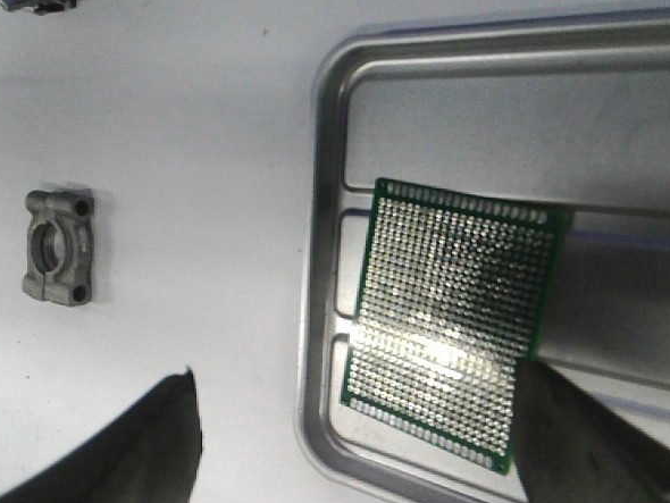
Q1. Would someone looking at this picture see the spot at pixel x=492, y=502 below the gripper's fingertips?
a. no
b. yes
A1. b

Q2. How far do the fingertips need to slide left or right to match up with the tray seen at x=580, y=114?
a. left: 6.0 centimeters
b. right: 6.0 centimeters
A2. b

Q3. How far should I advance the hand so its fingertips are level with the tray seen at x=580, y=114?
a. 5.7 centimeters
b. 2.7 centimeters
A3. a

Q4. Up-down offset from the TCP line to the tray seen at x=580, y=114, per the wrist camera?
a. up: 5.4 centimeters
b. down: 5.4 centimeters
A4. a

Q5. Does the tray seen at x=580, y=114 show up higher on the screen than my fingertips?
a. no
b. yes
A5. b

